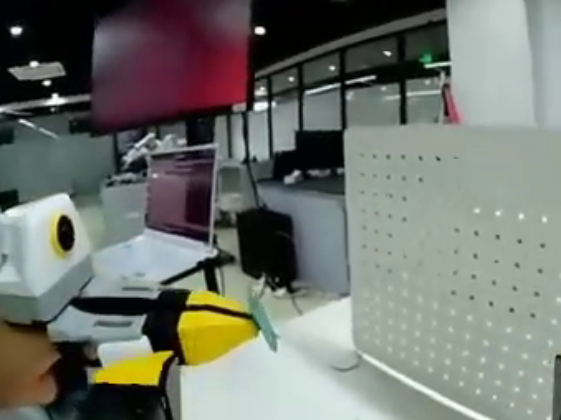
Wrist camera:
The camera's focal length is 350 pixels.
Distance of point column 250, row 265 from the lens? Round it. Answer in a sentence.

The depth of point column 250, row 265 is 295 cm.

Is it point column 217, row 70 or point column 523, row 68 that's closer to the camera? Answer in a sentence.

Weighing point column 217, row 70 against point column 523, row 68 for camera distance, the nearer is point column 217, row 70.

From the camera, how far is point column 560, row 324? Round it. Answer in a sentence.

The estimated depth of point column 560, row 324 from the camera is 25 cm.

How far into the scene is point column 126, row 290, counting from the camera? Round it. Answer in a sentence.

In camera coordinates, point column 126, row 290 has a depth of 22 cm.

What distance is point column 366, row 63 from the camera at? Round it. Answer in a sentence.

The distance from the camera to point column 366, row 63 is 417 cm.

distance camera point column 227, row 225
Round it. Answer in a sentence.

From the viewpoint of this photo, point column 227, row 225 is 469 cm away.

